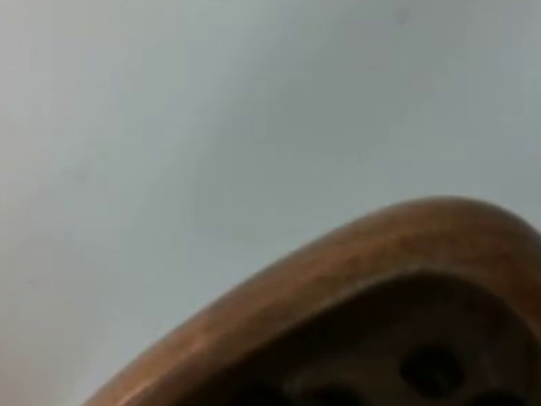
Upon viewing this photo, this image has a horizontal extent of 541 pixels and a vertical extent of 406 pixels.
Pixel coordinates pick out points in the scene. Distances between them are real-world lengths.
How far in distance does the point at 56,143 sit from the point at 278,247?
9.8 cm

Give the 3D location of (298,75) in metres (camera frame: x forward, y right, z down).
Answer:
(0.350, 0.011, -0.051)

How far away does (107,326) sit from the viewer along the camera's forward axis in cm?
34.0

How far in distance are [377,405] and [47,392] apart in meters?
0.242

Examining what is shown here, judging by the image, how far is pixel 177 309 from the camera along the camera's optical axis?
340 mm

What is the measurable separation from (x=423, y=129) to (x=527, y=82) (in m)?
0.046

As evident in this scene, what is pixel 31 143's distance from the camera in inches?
13.75

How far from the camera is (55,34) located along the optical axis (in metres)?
0.354

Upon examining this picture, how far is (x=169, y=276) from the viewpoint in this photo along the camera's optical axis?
342mm

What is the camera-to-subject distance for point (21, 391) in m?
0.338

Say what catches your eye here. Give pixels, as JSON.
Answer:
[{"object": "cup", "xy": [412, 252]}]

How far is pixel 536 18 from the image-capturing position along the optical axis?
350 millimetres

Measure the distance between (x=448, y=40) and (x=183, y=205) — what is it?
0.412ft

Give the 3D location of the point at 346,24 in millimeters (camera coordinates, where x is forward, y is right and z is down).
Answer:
(351, 31, -71)

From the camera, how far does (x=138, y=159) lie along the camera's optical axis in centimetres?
34.7
